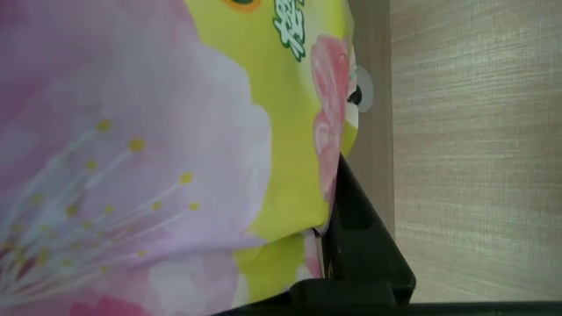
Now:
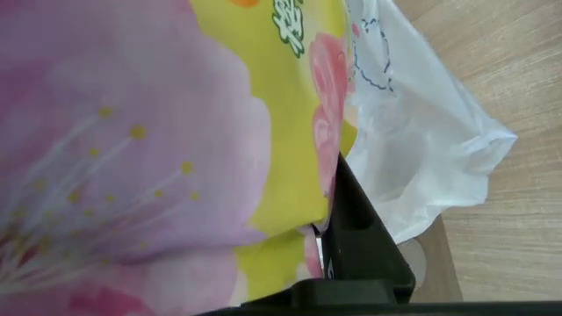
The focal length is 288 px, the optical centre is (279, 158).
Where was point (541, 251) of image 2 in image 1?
[467, 98]
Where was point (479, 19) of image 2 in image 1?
out of view
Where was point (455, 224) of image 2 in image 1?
[407, 86]
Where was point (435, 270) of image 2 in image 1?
[383, 122]
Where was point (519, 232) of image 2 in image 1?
[455, 85]
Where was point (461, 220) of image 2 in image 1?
[413, 82]
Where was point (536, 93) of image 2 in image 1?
out of view
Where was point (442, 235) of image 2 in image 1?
[394, 97]
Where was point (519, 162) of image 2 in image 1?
[471, 26]
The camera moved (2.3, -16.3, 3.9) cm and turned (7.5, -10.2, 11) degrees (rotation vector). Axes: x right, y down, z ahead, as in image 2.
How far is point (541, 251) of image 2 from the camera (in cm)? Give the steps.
Same point in image 1: (467, 98)
Lens distortion: small
Without the rotation = (467, 98) rotated by (-7.5, 10.2, -11) degrees = (529, 87)
Parallax in y = 87 - 251 = -164 px
Pixels from centre = 87 - 158 = -71 px
Depth = (focal length × move down - pixels from centre × move ahead) / parallax = (288 × (-16.3) - (-71) × 3.9) / (-164) = (-4694.4 - (-276.9)) / (-164) = -4417.5 / (-164) = 26.9 cm
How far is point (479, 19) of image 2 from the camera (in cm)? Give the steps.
Same point in image 1: out of view, so can't triangulate
Estimated depth ≈ 28.7 cm
